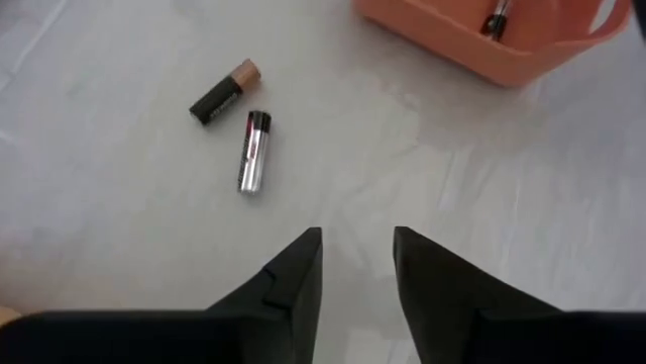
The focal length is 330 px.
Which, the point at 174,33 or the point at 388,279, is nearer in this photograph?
the point at 388,279

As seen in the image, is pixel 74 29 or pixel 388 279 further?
pixel 74 29

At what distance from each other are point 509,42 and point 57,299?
310 millimetres

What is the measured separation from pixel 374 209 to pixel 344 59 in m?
0.100

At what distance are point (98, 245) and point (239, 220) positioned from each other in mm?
79

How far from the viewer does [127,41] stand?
21.1 cm

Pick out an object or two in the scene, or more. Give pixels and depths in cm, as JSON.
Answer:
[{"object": "silver battery", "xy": [253, 152], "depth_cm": 18.4}]

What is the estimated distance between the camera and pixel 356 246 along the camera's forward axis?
18.4cm

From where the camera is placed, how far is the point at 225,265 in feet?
0.587

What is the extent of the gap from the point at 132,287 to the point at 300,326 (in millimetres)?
148

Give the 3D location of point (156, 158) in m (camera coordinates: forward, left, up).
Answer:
(0.192, 0.100, 0.016)

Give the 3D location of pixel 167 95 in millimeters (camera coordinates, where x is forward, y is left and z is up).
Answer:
(202, 99, 56)

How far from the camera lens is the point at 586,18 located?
0.635 ft

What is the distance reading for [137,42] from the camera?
0.692 ft

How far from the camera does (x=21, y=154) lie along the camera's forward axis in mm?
190

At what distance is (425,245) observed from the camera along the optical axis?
0.290 ft

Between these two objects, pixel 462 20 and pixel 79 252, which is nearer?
pixel 79 252

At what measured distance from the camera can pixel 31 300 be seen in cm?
17.2
